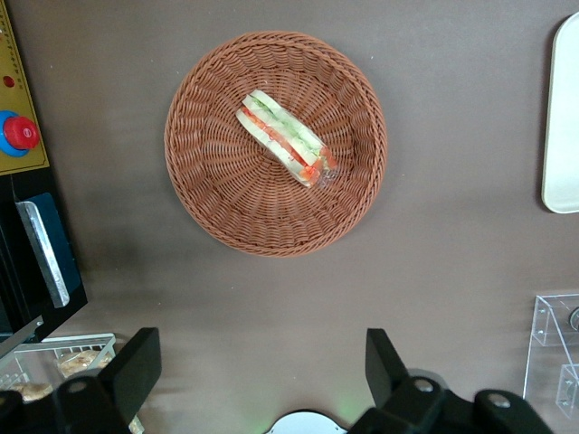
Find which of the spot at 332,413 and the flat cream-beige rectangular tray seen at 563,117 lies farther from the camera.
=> spot at 332,413
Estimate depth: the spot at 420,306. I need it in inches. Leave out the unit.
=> 22.9
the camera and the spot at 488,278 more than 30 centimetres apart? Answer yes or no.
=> yes
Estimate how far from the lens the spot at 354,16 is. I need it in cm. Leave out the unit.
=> 45.2
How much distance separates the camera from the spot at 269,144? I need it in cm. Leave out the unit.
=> 42.1
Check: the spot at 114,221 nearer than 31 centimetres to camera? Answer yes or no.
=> no
